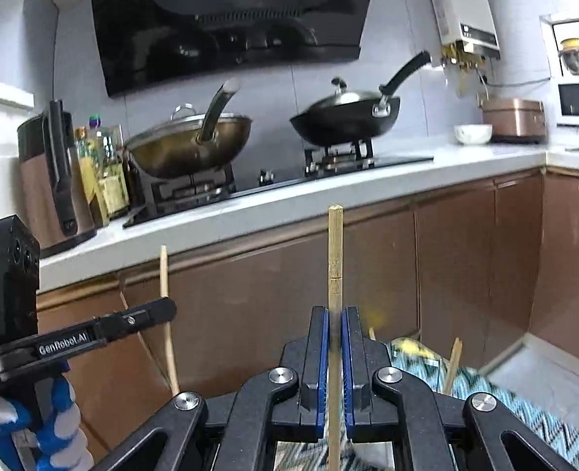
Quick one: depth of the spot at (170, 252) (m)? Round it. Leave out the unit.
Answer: 0.45
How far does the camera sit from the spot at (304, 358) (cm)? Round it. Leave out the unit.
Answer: 9
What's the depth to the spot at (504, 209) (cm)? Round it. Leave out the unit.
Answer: 68
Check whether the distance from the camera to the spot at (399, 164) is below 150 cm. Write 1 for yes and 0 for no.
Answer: 1
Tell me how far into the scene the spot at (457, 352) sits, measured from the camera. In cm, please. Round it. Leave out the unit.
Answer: 28
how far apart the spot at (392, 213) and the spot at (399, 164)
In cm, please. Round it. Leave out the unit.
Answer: 15
